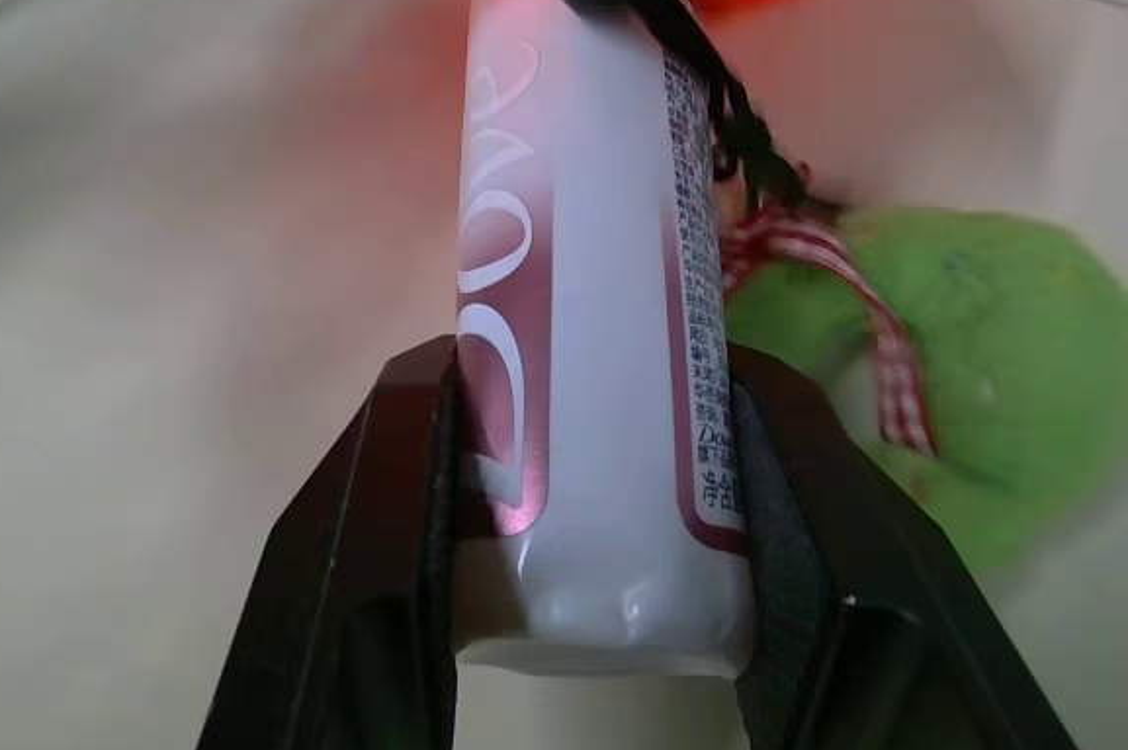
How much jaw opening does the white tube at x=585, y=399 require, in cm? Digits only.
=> 3
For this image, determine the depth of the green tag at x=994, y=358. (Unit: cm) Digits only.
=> 12
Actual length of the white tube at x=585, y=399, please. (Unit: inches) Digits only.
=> 3
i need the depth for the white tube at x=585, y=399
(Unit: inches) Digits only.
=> 3
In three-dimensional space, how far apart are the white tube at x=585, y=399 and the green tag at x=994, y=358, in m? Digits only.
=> 0.08
